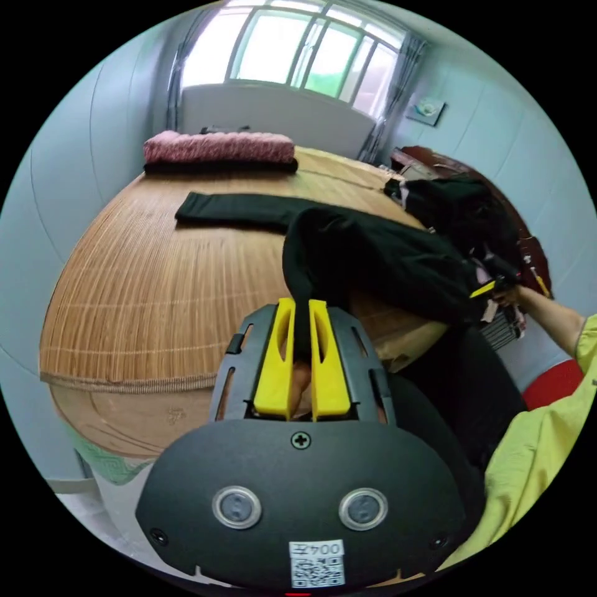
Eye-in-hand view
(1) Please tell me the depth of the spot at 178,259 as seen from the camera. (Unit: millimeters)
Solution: 256 millimeters from the camera.
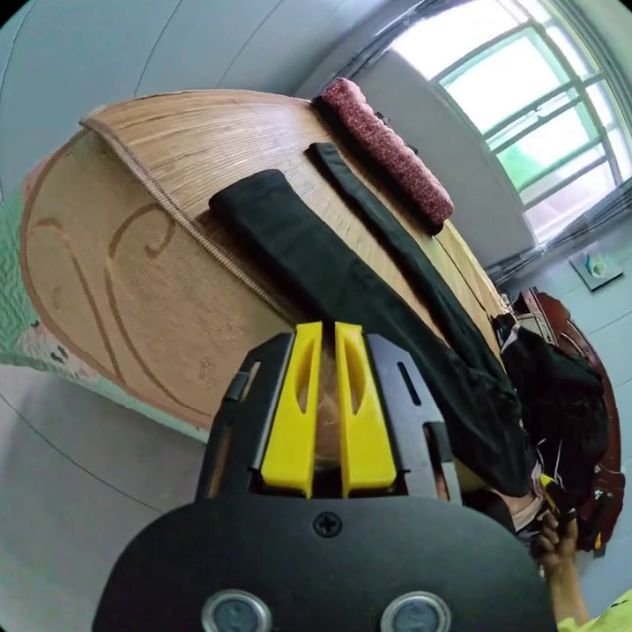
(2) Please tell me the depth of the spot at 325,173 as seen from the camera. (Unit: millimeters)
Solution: 442 millimeters from the camera.
